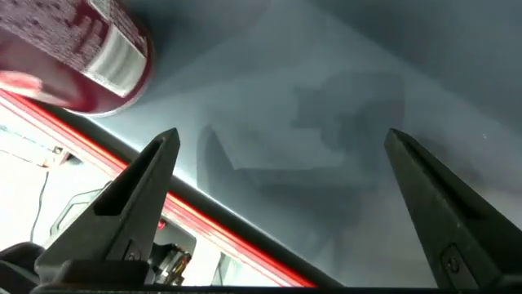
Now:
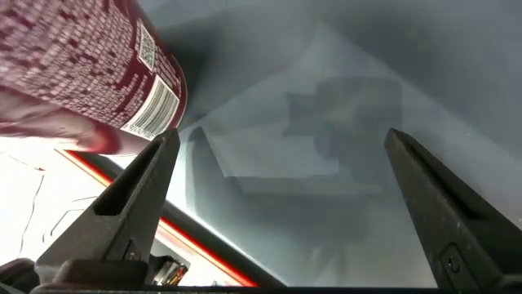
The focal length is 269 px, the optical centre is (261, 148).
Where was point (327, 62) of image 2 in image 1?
[297, 24]
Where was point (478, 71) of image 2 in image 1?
[441, 29]
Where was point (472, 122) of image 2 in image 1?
[435, 78]
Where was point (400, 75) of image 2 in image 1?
[367, 35]
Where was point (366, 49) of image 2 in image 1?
[334, 11]
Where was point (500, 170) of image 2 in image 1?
[461, 121]
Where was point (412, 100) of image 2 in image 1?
[378, 58]
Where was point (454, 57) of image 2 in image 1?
[418, 17]
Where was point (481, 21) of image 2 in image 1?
out of view
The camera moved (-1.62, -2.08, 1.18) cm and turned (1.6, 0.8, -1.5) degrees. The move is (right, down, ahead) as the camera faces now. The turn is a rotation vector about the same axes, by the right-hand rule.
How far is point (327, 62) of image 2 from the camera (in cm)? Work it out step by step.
Match in image 1: (297, 24)
Lens distortion: small
With the camera's turn undone = (297, 24) rotated by (-1.6, -0.8, 1.5) degrees = (296, 34)
Shift in x = 296 - 327 = -31 px
Pixels from centre = 296 - 261 = 35 px
Depth = (focal length * move right - pixels from centre * move ahead) / shift = (269 * (-1.62) - 35 * 1.18) / (-31) = (-435.78 - 41.3) / (-31) = -477.08 / (-31) = 15.4 cm
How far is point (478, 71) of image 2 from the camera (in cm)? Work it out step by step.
Match in image 1: (441, 29)
Lens distortion: small
With the camera's turn undone = (441, 29) rotated by (-1.6, -0.8, 1.5) degrees = (436, 43)
Shift in x = 436 - 478 = -42 px
Pixels from centre = 436 - 261 = 175 px
Depth = (focal length * move right - pixels from centre * move ahead) / shift = (269 * (-1.62) - 175 * 1.18) / (-42) = (-435.78 - 206.5) / (-42) = -642.28 / (-42) = 15.3 cm
